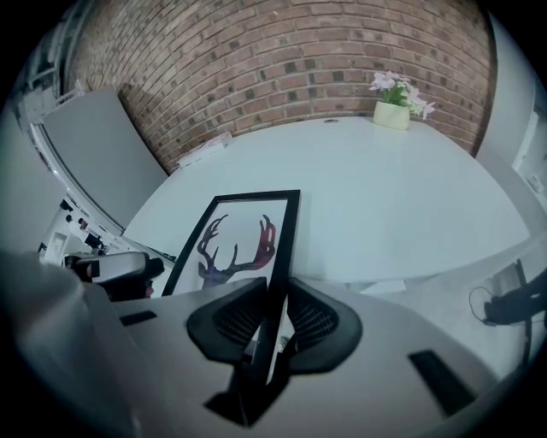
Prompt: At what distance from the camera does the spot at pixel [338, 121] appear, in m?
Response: 0.395 m

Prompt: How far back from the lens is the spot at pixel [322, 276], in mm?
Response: 117 mm

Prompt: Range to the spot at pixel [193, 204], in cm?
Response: 26.5 cm

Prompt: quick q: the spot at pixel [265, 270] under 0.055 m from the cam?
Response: Nope

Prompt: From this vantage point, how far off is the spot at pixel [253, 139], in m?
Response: 0.454 m

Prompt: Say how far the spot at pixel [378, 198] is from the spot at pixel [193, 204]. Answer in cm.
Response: 35.5 cm

